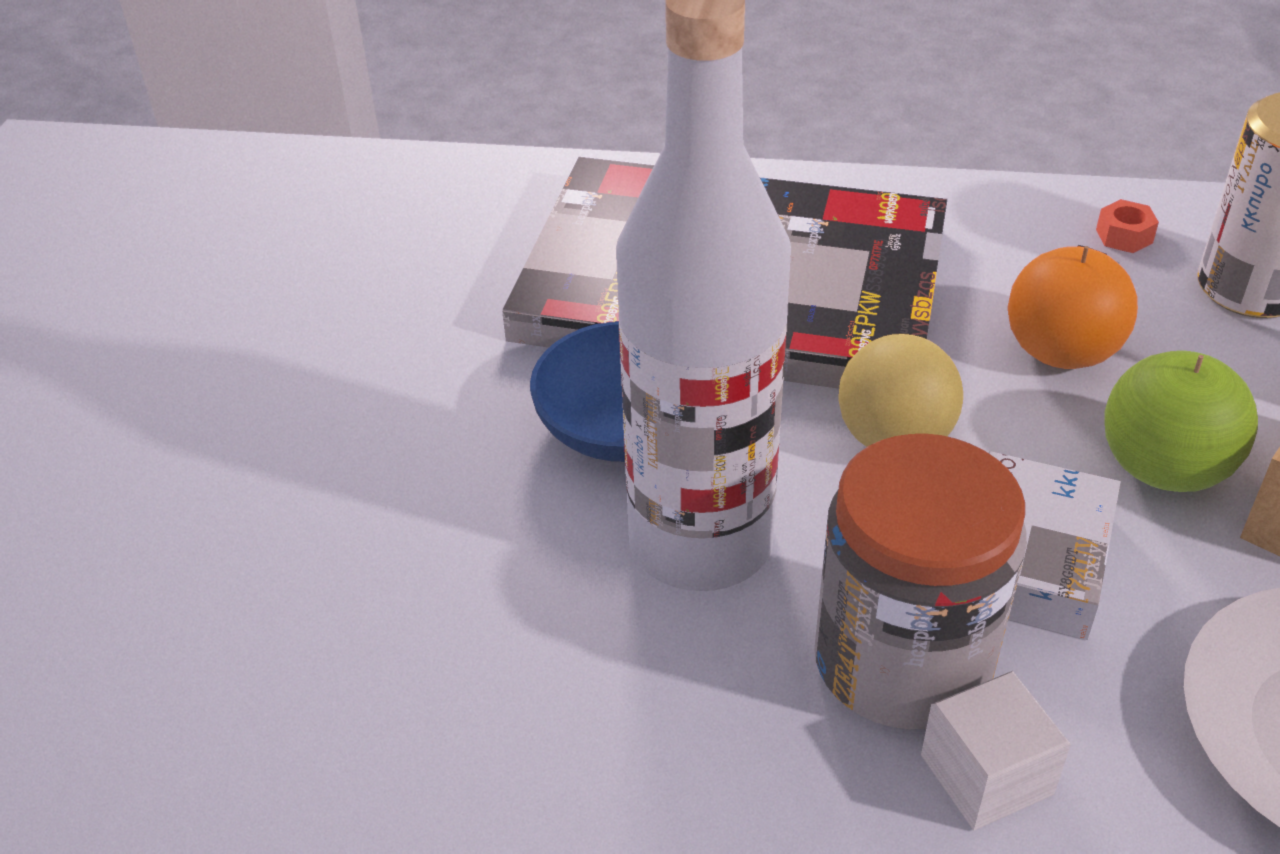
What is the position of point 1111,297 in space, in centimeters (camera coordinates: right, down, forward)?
(26.2, -7.2, 77.7)

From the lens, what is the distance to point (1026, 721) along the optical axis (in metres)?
0.596

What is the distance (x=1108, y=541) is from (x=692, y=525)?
206 millimetres

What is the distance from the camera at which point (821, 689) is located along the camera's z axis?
0.662m

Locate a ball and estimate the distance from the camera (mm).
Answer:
(900, 390), 726 mm

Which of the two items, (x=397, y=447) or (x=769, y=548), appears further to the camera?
(x=397, y=447)

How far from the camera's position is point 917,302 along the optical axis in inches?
32.73

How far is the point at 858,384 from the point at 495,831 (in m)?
0.297

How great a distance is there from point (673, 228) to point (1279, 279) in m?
0.444

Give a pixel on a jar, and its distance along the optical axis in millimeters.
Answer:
[917, 575], 570 millimeters

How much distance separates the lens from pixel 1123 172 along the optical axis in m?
2.634

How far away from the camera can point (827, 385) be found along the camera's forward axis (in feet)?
2.672

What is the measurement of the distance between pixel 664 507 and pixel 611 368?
16.5cm

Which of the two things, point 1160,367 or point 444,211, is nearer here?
point 1160,367

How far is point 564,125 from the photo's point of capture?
280.3 centimetres

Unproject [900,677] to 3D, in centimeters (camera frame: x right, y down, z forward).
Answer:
(11.4, 11.0, 61.2)

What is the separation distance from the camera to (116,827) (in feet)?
2.027

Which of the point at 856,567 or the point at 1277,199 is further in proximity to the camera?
the point at 1277,199

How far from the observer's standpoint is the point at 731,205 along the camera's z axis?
0.567 meters
